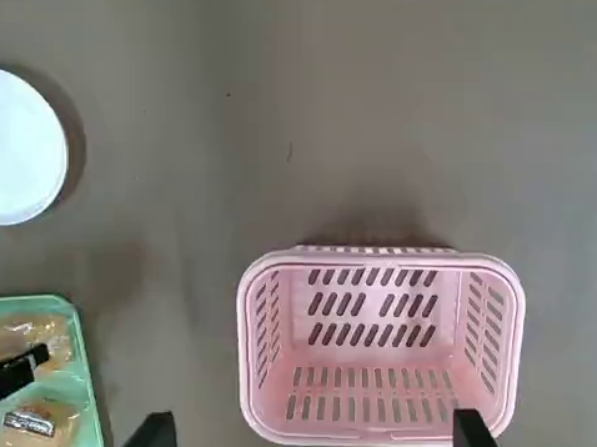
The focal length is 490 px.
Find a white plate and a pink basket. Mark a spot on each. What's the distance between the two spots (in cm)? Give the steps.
White plate: at (6, 151), depth ≈ 58.2 cm
Pink basket: at (364, 342), depth ≈ 63.0 cm
Offset across the image ≈ 49.8 cm
Depth offset = 63.0 − 58.2 = 4.8 cm
Distance = √(offset across the image² + depth offset²) = √(49.8² + 4.8²) = 50.0 cm
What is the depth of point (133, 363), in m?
0.645
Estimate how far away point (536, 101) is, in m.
0.560
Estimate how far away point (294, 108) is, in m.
0.568
